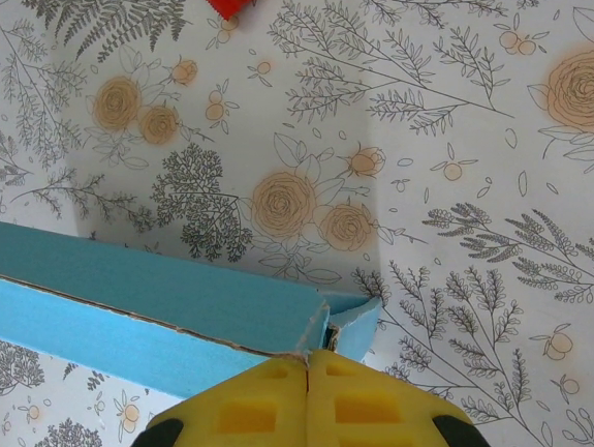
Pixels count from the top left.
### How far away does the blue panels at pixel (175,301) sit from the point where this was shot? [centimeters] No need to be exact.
The blue panels at pixel (175,301) sits about 10cm away.

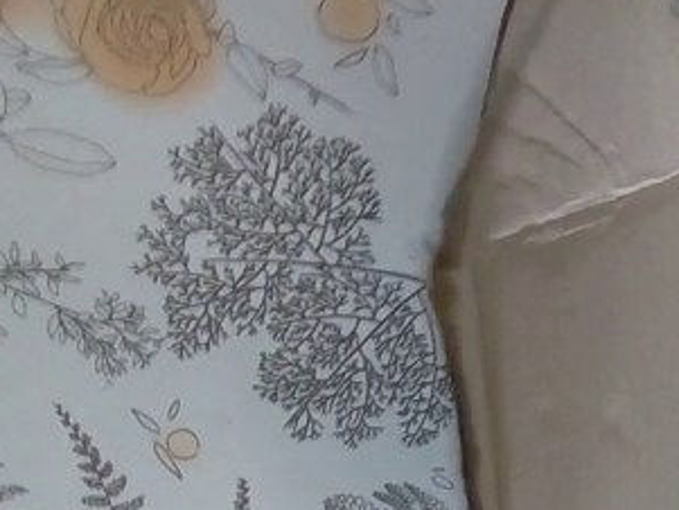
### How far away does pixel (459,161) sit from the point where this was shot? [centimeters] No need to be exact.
Pixel (459,161) sits about 20cm away.

